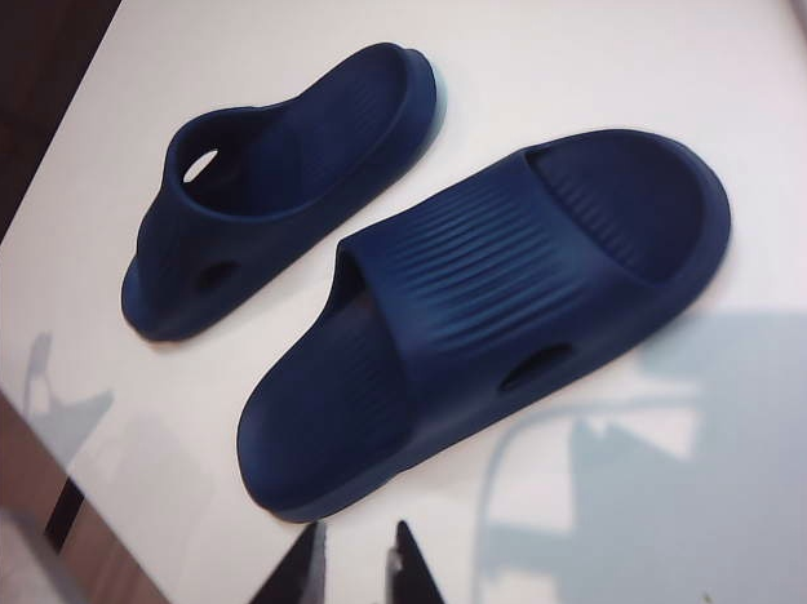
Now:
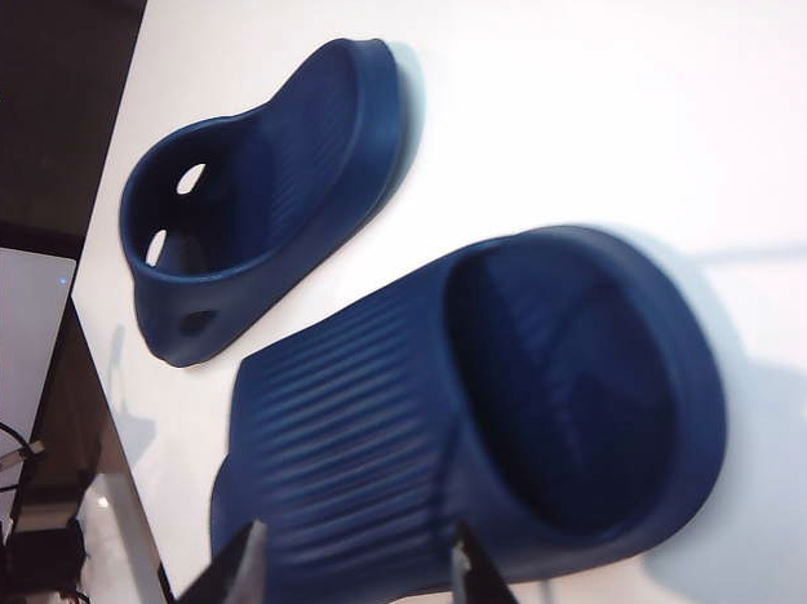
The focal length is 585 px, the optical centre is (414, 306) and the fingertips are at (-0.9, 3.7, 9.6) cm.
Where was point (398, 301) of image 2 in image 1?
[488, 182]
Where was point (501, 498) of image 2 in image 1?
[614, 268]
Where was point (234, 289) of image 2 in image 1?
[268, 237]
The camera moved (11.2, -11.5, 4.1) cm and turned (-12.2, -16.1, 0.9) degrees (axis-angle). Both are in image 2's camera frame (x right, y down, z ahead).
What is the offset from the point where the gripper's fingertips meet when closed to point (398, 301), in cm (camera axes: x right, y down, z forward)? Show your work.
Match in image 1: (488, 182)
Lens distortion: small
With the camera's turn undone = (488, 182) rotated by (12.2, 16.1, -0.9) degrees = (676, 23)
Shift in x = 676 − 398 = 278 px
Pixels from centre = 676 − 414 = 262 px
Depth = (focal length × move right − pixels from centre × move ahead) ÷ shift = (585 × 11.2 − 262 × 4.1) ÷ 278 = (6552 − 1074.2) ÷ 278 = 5477.8 ÷ 278 = 19.7 cm
Right of the camera = (x − centre x) × depth ÷ focal length = (398 − 414) × 19.7 ÷ 585 = -0.5 cm
Down from the camera = (y − centre y) × depth ÷ focal length = (301 − 306) × 19.7 ÷ 585 = -0.2 cm
Offset = (right, down, depth) − fingertips = (-0.5, -0.2, 19.7) − (-0.9, 3.7, 9.6) = (0.4, -3.9, 10.1) cm
If I closed now, would that point be between the fingertips? no
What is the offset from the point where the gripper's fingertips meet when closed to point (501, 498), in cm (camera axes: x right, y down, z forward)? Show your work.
Match in image 1: (614, 268)
Lens distortion: small
With the camera's turn undone = (614, 268) rotated by (12.2, 16.1, -0.9) degrees = (836, 116)
Shift in y = 116 − 498 = -382 px
Pixels from centre = 116 − 306 = -190 px
Depth = (focal length × move down − pixels from centre × move ahead) ÷ shift = (585 × (-11.5) − (-190) × 4.1) ÷ (-382) = (-6727.5 − (-779)) ÷ (-382) = -5948.5 ÷ (-382) = 15.6 cm
Right of the camera = (x − centre x) × depth ÷ focal length = (501 − 414) × 15.6 ÷ 585 = 2.3 cm
Down from the camera = (y − centre y) × depth ÷ focal length = (498 − 306) × 15.6 ÷ 585 = 5.1 cm
Offset = (right, down, depth) − fingertips = (2.3, 5.1, 15.6) − (-0.9, 3.7, 9.6) = (3.2, 1.4, 6.0) cm
If I closed now, would that point be between the fingertips? no
